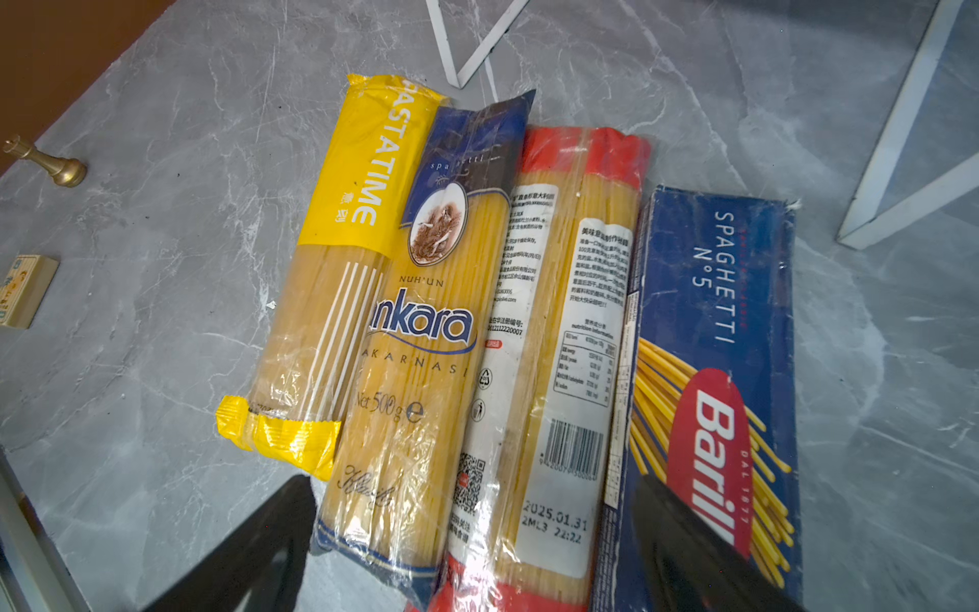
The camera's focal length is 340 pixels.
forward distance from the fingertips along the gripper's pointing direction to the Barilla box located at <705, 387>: 0.055 m.
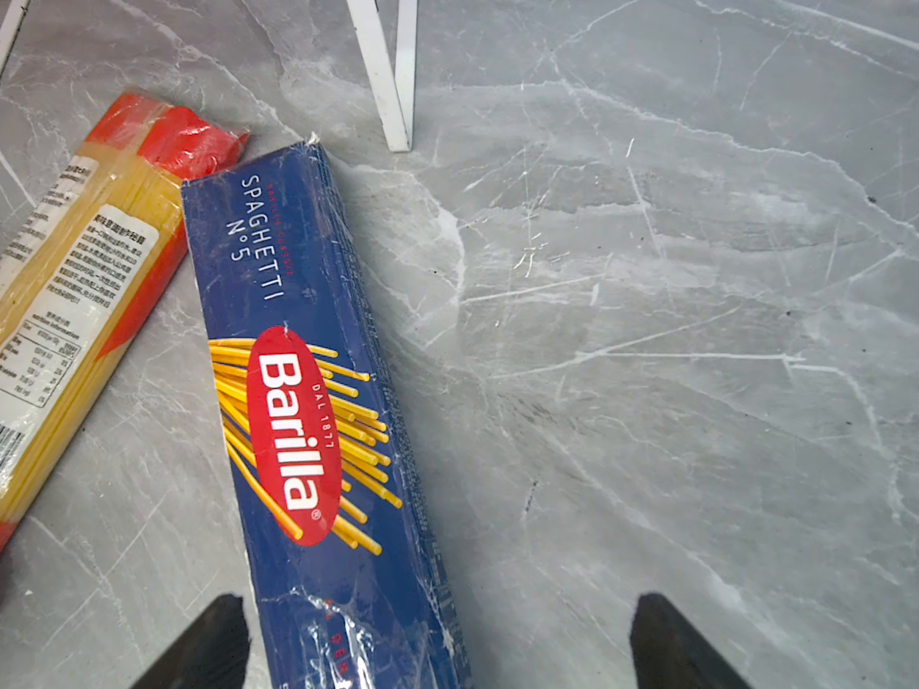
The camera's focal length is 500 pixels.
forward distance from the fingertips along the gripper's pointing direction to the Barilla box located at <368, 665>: 0.038 m.
